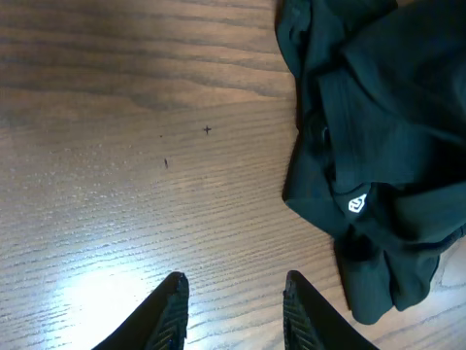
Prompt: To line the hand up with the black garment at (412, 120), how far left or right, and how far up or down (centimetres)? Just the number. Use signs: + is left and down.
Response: [-12.9, -1.0]

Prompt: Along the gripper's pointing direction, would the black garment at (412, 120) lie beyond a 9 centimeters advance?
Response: yes

